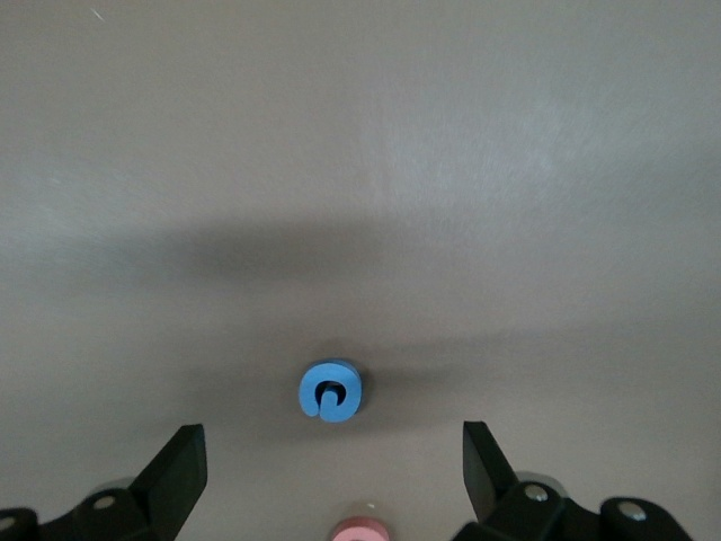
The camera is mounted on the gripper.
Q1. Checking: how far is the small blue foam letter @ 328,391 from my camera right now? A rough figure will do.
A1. 22 cm

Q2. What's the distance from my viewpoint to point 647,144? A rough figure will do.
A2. 20 cm

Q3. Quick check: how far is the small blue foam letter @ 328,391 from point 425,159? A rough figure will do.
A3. 12 cm

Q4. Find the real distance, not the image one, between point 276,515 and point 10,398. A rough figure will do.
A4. 16 cm

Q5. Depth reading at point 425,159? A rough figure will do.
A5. 21 cm

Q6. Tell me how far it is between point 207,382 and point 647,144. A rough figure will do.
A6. 25 cm

